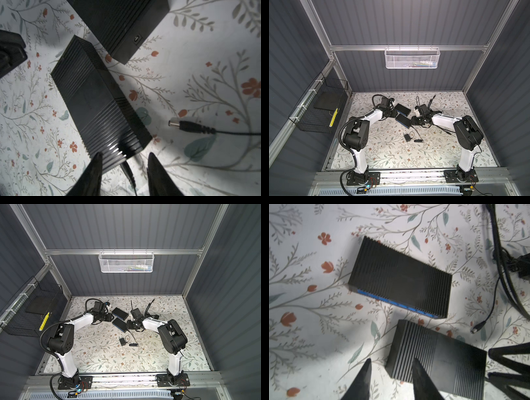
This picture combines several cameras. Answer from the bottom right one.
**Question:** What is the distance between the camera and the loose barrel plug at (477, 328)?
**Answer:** around 0.207 m

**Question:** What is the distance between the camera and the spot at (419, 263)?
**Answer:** around 0.162 m

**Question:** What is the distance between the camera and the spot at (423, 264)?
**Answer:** around 0.163 m

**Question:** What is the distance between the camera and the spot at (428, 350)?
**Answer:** around 0.148 m

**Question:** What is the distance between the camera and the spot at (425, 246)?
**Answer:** around 0.203 m

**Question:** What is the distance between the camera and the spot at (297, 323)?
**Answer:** around 0.122 m

